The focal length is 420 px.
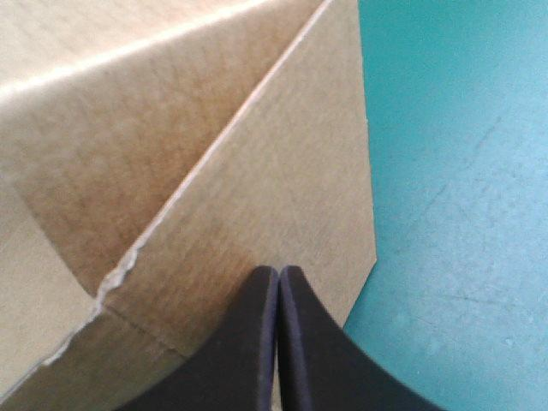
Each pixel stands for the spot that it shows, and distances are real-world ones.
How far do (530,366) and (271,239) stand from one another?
0.174m

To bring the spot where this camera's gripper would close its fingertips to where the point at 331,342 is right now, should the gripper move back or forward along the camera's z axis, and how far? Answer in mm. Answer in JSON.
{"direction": "back", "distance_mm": 42}

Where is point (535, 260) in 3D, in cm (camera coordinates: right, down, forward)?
(14.1, 4.0, 23.0)

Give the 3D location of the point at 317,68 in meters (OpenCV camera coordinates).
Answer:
(0.012, -0.032, 0.115)

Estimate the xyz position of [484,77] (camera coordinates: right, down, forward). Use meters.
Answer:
(0.138, -0.071, 0.279)

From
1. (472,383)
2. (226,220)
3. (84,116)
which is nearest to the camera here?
(84,116)

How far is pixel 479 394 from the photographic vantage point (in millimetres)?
216

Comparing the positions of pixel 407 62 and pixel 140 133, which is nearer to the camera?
pixel 140 133

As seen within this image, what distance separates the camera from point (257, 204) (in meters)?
0.111

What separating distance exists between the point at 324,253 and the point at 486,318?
11.9cm

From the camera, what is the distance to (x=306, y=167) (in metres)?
0.129

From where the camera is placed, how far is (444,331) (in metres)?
0.231

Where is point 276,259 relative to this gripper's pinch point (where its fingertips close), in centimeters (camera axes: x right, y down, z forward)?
(0.0, -0.9, 0.9)

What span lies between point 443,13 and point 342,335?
29.3 centimetres

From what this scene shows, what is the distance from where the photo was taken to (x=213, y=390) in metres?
0.063

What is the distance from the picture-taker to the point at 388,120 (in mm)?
292

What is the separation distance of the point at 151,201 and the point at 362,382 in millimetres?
52

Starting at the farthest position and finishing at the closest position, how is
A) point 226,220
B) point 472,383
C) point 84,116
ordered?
point 472,383 → point 226,220 → point 84,116

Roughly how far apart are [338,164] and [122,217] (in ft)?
0.280

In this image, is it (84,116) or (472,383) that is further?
(472,383)

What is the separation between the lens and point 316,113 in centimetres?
12.3

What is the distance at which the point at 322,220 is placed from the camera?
0.154 m

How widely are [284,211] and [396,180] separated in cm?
16.6

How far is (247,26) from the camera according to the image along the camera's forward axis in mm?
93

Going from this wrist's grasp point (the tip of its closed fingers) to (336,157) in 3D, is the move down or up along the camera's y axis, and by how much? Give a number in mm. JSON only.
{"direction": "up", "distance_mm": 42}

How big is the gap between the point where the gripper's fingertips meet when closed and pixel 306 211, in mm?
31

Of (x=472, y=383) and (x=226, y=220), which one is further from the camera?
(x=472, y=383)
